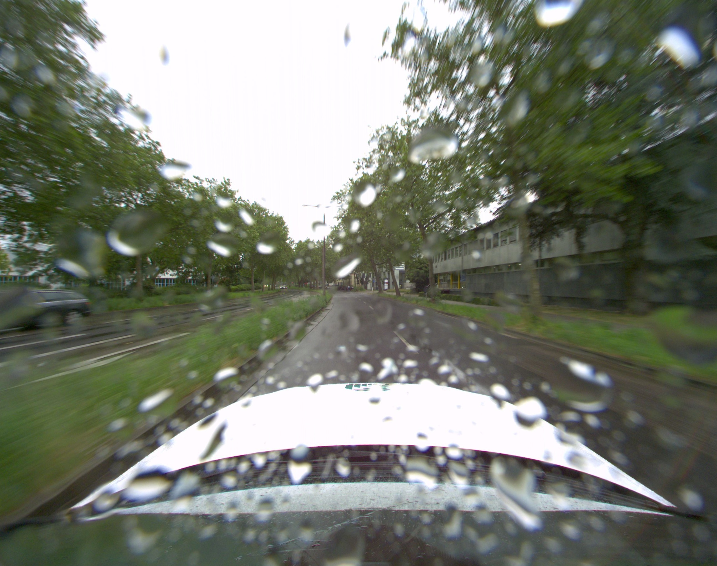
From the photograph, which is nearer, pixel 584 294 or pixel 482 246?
pixel 584 294

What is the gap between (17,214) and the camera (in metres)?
14.9

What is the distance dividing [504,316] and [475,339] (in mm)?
4220

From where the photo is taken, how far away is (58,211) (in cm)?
1419

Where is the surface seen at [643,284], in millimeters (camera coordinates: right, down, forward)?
(15677, 180, 15005)

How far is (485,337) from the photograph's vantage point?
8.04 metres

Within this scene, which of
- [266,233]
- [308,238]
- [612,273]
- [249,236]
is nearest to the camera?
[612,273]

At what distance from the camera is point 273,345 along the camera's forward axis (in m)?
6.62

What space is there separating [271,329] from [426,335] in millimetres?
4632

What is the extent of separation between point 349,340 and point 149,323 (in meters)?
9.30

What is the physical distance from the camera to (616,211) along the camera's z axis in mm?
12376

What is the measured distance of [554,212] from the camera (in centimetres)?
1562

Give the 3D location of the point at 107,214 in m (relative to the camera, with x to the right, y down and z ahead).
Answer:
(-17.87, -4.62, 18.72)

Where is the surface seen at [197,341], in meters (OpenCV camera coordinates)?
(-2.97, 1.06, 4.78)

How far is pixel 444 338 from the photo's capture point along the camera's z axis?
7.83 metres

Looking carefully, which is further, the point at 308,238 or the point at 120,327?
the point at 308,238

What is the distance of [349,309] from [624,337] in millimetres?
13871

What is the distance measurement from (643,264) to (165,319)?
22577mm

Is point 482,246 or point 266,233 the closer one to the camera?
point 482,246

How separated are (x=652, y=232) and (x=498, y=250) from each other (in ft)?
61.5

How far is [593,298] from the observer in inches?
711

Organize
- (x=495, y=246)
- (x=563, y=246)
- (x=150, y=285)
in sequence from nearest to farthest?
(x=563, y=246)
(x=495, y=246)
(x=150, y=285)

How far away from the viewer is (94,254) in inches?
811
